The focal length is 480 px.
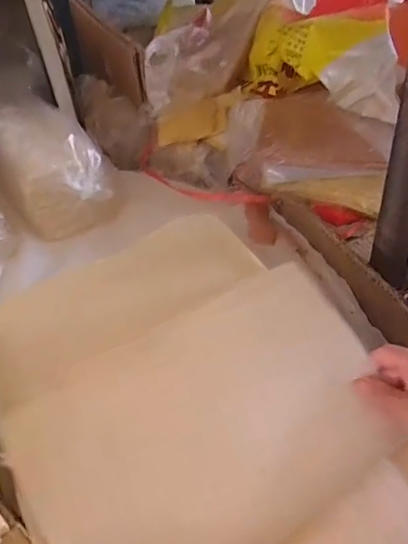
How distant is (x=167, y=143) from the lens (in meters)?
0.943

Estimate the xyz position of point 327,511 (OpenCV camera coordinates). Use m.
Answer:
(0.114, 0.220, 0.420)

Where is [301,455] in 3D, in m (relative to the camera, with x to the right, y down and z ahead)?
(0.094, 0.178, 0.449)

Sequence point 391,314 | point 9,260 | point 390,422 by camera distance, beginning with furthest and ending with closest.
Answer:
point 9,260 > point 391,314 > point 390,422

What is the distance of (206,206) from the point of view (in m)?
0.818

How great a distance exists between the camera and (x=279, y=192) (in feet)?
2.434

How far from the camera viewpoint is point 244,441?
0.471m

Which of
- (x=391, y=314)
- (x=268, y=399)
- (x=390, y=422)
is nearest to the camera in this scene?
(x=390, y=422)

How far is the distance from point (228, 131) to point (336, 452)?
60.7 cm

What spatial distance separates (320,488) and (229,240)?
0.323m

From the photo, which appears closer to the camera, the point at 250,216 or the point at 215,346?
the point at 215,346

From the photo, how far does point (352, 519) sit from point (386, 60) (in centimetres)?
62.5

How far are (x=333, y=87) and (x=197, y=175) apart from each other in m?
0.295

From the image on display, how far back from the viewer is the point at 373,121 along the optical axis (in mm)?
764

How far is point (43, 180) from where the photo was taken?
761mm

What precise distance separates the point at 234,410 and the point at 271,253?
318mm

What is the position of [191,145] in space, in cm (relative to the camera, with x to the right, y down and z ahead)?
(-2.2, -23.4, 93.2)

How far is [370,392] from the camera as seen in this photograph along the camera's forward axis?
411 mm

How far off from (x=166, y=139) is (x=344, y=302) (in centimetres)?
47.9

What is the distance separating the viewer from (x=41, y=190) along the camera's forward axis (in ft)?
2.506

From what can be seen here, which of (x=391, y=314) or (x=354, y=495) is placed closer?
(x=354, y=495)

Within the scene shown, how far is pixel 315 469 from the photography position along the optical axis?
1.439 ft

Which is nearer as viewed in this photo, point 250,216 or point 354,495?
point 354,495
